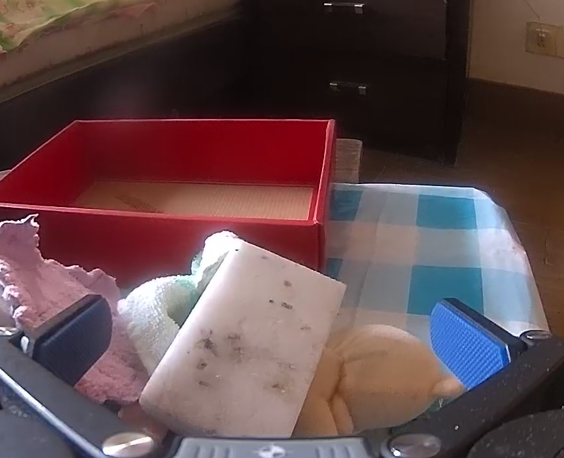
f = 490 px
Operator: Camera-to-point at (530, 26) range? No need to be exact.
Robot: The range from the camera to the point at (530, 26) is 1157 millimeters.
Operator: Which is nearer in depth, the point at (153, 347) or the point at (352, 40)?
Robot: Comparing how far the point at (153, 347) and the point at (352, 40) are from the camera, the nearer is the point at (153, 347).
Operator: What depth would a depth sensor at the camera report for the point at (199, 56)? No need to be exact.
Robot: From where the picture was taken, the point at (199, 56) is about 1023 millimeters away.
Operator: Depth comparison between the point at (408, 69) and the point at (258, 99): which is farther?
Robot: Out of the point at (408, 69) and the point at (258, 99), the one further from the camera is the point at (258, 99).
Operator: Let me know the depth of the point at (109, 421). No need to be exact.
Robot: Relative to the camera, the point at (109, 421) sits at a depth of 63 millimeters.
Operator: how far the point at (153, 347) from the point at (352, 40)
No need to be exact.
Robot: The distance from the point at (153, 347) to the point at (352, 40) is 973 millimeters.
